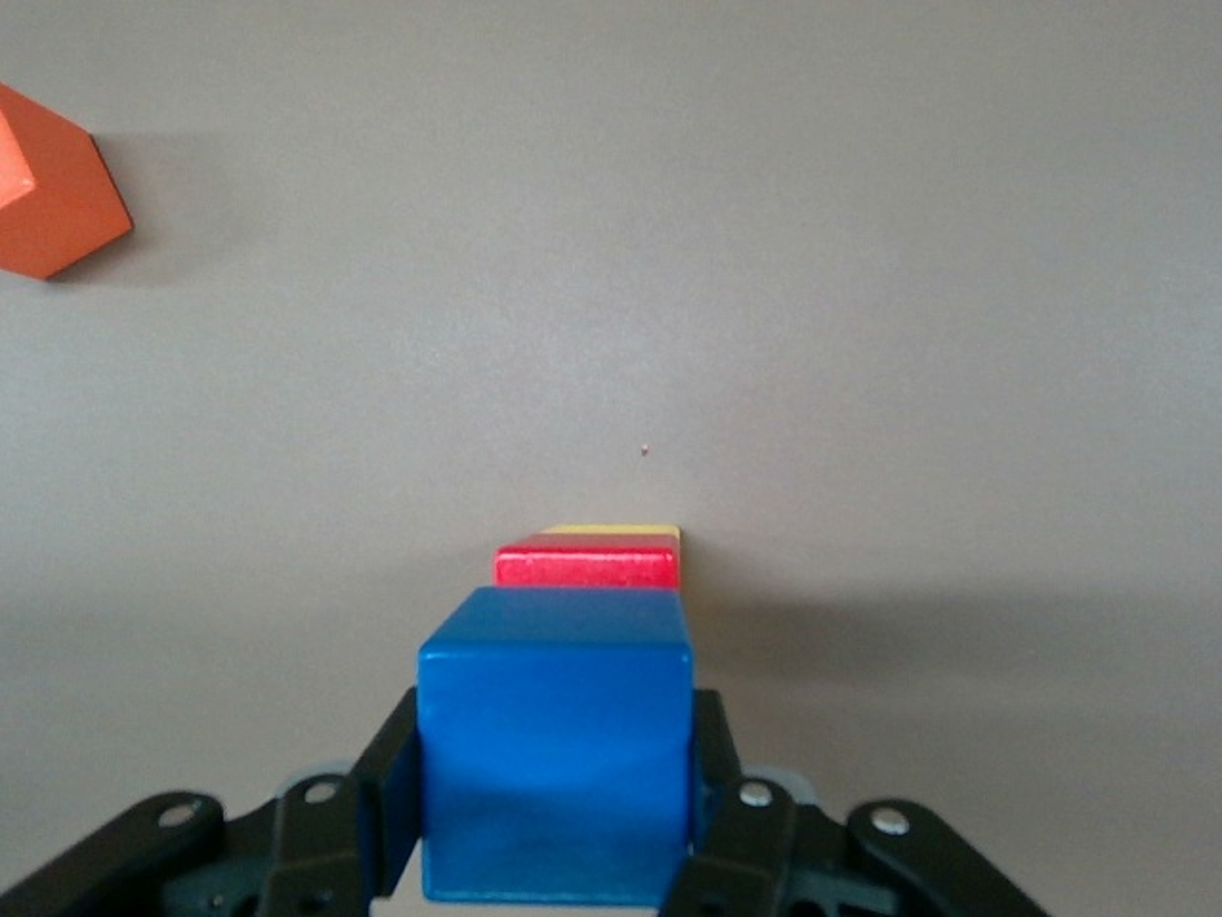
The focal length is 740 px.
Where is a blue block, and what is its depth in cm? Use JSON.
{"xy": [554, 696], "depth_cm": 13.7}
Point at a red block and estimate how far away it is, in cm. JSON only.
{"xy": [548, 558], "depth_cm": 19.5}
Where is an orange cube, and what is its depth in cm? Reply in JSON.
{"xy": [62, 205], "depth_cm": 28.6}
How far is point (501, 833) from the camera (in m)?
0.137
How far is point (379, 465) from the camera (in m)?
0.304
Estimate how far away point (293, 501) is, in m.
0.308
